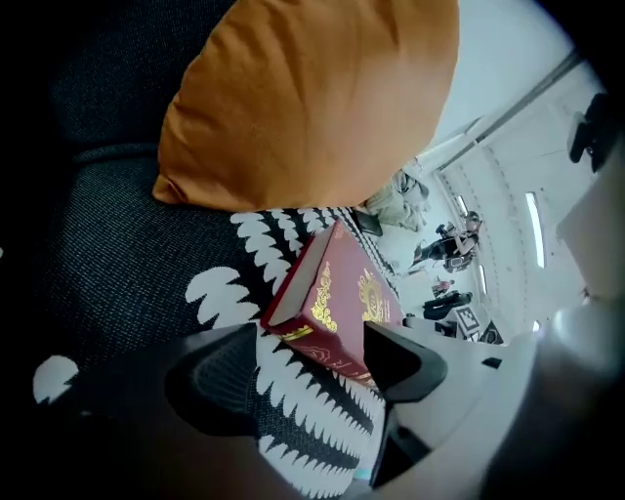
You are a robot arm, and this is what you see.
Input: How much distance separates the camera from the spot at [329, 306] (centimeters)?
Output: 11.3 centimeters or so.
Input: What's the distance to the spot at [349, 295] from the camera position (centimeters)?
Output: Around 14.2 centimeters.
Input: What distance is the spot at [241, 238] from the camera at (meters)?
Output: The camera is 0.139 meters from the spot at [241, 238].
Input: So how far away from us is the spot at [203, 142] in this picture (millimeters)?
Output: Looks like 73 millimeters.
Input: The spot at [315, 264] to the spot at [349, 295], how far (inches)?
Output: I get 1.8 inches.
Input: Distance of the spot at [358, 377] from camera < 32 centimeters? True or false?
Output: true
